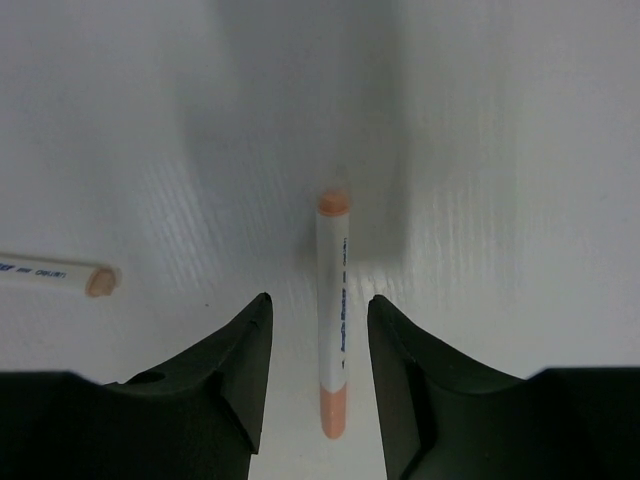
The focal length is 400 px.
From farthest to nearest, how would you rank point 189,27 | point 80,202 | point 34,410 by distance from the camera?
point 80,202 → point 189,27 → point 34,410

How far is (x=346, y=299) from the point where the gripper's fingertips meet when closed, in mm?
30

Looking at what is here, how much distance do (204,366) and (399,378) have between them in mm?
42

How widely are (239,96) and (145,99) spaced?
0.04 meters

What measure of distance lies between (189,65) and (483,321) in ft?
0.53

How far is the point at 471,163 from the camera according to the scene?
15.4cm

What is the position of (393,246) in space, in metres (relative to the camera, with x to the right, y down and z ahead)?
(0.028, 0.001, 0.167)

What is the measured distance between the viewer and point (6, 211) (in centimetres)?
16.3

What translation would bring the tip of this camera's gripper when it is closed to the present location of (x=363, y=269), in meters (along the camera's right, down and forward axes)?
(0.018, -0.011, 0.022)

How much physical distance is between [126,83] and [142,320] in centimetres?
10.2

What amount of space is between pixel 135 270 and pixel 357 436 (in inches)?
5.43

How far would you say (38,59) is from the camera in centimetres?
14.2

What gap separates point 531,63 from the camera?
0.463 feet

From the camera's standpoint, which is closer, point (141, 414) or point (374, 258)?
point (141, 414)

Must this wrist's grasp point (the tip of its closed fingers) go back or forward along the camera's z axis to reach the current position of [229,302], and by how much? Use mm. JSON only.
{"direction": "forward", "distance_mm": 28}

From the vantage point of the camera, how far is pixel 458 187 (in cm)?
15.8

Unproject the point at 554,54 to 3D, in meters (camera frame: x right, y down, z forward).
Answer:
(0.082, -0.069, 0.140)

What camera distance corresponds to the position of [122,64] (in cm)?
14.2

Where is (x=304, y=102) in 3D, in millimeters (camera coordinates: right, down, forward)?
(-8, -53, 147)

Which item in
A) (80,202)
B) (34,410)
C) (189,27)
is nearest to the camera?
(34,410)

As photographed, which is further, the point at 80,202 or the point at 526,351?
the point at 526,351

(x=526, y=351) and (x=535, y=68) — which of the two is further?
(x=526, y=351)

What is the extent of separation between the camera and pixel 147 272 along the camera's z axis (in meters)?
0.17

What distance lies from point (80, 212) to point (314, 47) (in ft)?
0.38

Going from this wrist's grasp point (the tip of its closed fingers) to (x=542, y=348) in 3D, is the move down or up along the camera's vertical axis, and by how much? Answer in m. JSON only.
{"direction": "down", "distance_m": 0.028}

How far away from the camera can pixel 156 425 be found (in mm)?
49

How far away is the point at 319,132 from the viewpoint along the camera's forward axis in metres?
0.15
